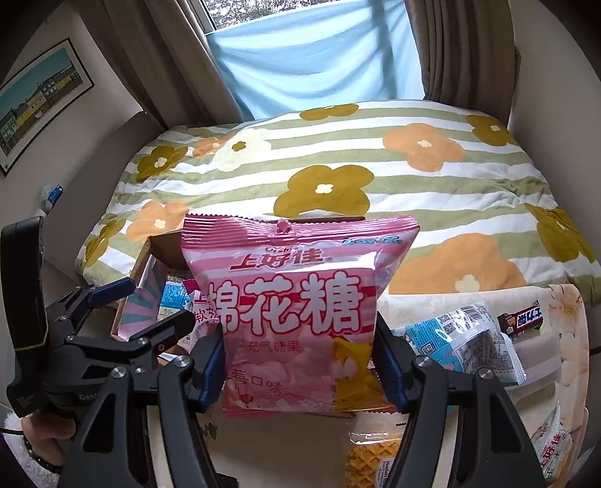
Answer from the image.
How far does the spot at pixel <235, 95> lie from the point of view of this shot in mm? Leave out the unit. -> 1144
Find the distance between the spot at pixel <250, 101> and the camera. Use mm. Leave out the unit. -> 1198
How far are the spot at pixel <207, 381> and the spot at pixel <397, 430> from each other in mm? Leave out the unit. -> 228
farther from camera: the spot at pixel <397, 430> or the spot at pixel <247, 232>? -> spot at pixel <397, 430>
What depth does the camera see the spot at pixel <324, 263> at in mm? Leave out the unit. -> 85
